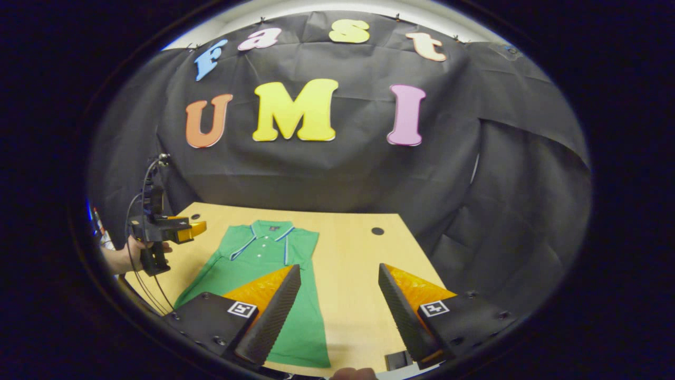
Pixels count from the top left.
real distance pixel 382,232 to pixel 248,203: 64cm
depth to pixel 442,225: 82cm
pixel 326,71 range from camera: 53cm
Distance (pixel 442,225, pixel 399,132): 63cm
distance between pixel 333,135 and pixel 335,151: 7cm
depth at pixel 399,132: 62cm
